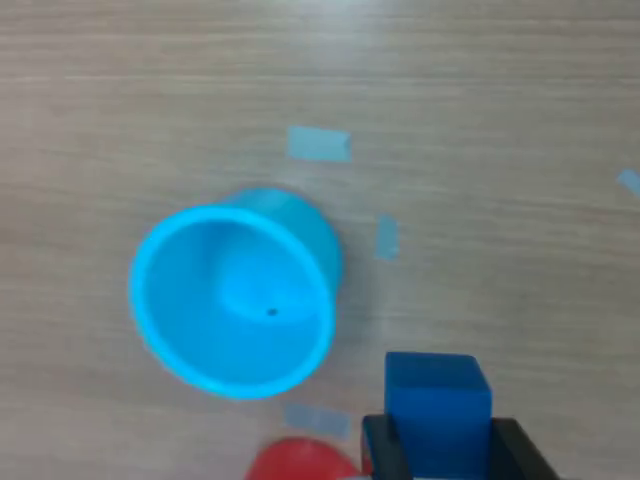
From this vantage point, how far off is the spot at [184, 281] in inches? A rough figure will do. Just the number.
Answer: 13
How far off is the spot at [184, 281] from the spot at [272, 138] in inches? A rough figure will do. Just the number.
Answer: 4
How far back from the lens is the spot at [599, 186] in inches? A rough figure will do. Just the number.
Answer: 12
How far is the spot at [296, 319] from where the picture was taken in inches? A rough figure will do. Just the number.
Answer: 14
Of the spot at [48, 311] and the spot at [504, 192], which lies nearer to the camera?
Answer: spot at [504, 192]
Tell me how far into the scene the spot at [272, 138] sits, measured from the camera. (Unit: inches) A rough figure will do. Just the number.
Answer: 13
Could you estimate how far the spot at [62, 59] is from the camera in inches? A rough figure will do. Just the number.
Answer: 13
